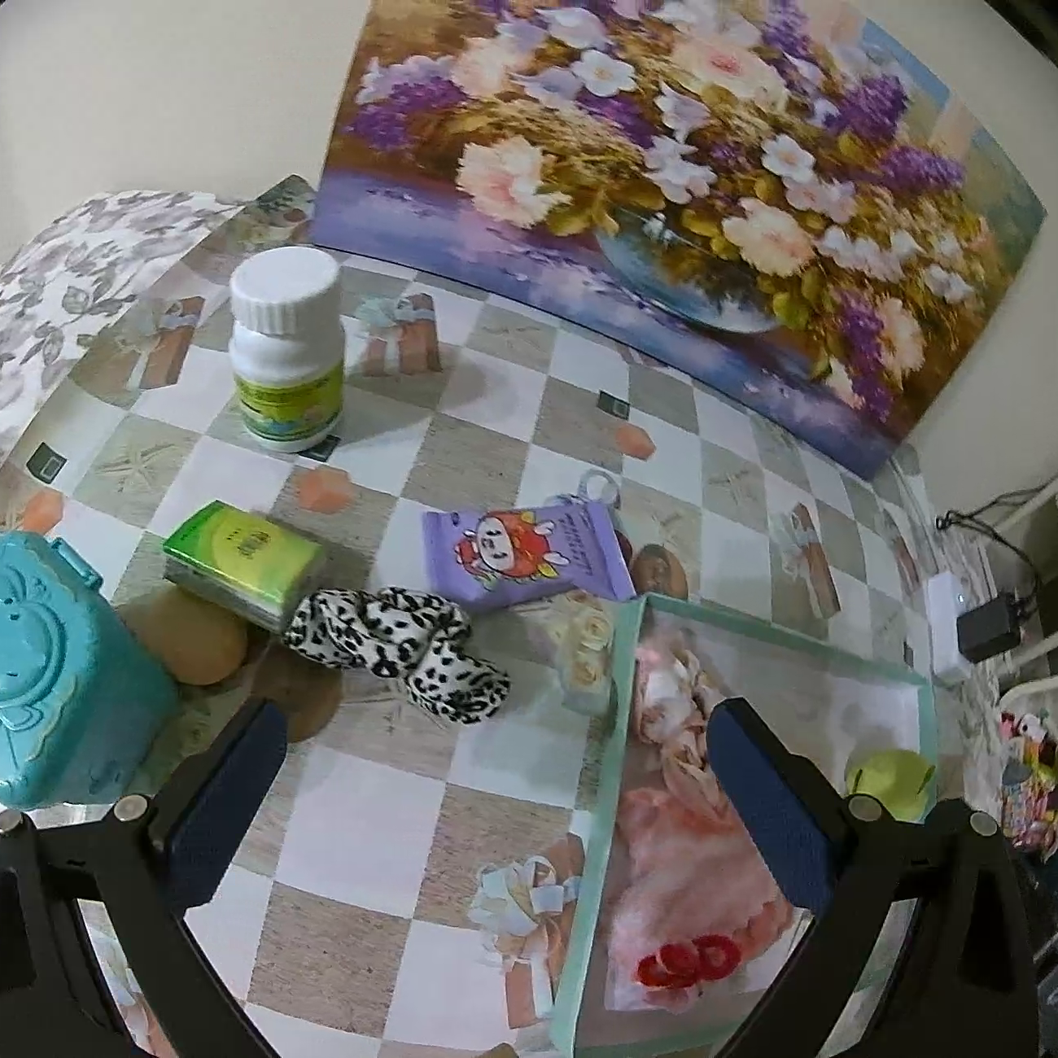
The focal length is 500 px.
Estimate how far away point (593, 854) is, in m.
0.191
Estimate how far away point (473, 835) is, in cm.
19.7
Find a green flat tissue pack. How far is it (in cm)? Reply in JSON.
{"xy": [242, 562], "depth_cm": 18.6}
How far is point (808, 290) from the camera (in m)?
0.303
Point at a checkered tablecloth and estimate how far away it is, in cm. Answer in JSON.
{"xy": [366, 823], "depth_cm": 18.8}
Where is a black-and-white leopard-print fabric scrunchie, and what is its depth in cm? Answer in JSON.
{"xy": [399, 648], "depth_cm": 17.5}
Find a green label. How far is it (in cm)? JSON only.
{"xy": [292, 403], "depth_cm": 21.8}
